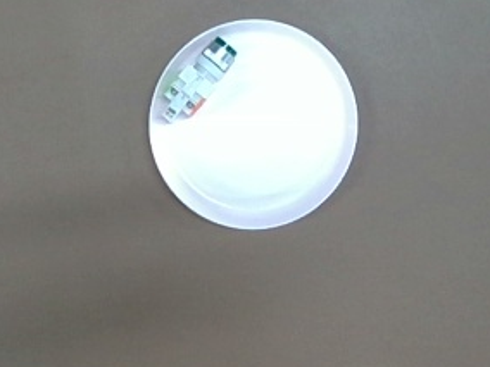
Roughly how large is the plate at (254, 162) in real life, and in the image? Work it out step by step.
True span ≈ 18.4 cm
Edge pixels: (252, 19), (252, 228)
Span in pixels = 228 − 19 = 209 px
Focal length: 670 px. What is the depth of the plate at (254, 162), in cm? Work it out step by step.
Distance = focal length × true span ÷ span in pixels = 670 × 18.4 ÷ 209 = 59.0 cm
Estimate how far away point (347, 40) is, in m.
0.589
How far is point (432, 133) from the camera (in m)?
0.601
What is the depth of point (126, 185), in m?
0.620
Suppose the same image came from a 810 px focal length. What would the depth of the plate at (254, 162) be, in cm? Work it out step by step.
Distance = focal length × true span ÷ span in pixels = 810 × 18.4 ÷ 209 = 71.3 cm
